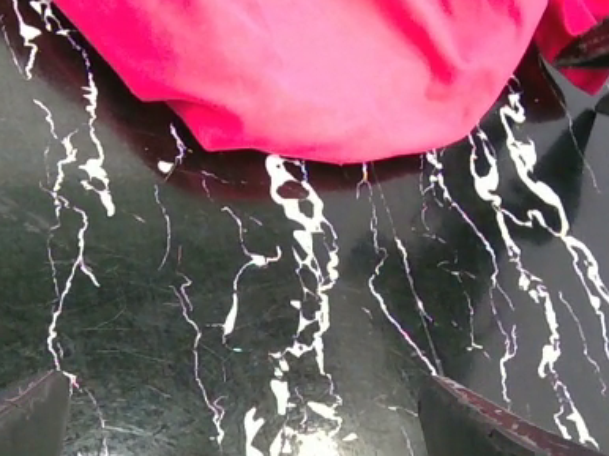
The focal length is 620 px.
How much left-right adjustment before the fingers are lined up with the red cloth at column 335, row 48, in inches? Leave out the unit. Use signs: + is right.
1.6

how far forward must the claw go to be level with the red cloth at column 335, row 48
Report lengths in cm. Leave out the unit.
20.9

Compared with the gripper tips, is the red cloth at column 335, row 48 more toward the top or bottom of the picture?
top

